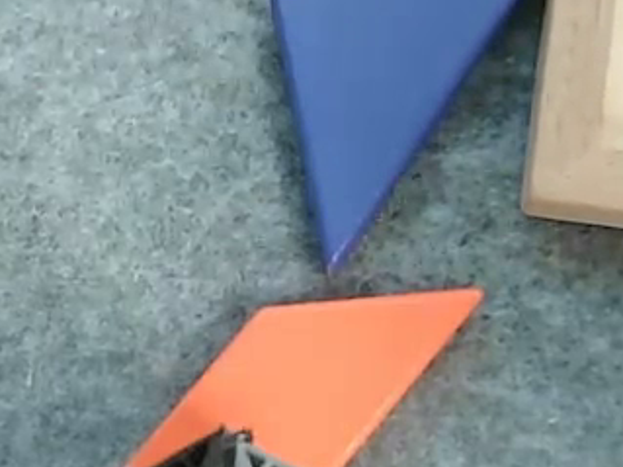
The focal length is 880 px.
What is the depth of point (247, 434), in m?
0.128
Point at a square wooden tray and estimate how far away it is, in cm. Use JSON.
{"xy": [575, 94], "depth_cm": 13.5}
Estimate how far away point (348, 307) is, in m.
0.133
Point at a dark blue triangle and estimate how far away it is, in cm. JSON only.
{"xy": [389, 55], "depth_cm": 13.9}
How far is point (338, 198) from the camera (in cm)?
13.7
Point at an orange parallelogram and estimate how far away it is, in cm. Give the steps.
Pixel: (331, 380)
Edge pixels: (232, 337), (360, 446)
Apparent size = √((360 − 232)² + (446 − 337)²) = 168 px
Physical size ≈ 2.5 cm
Distance = focal length × physical size ÷ apparent size = 880 × 2.5 ÷ 168 = 13.1 cm
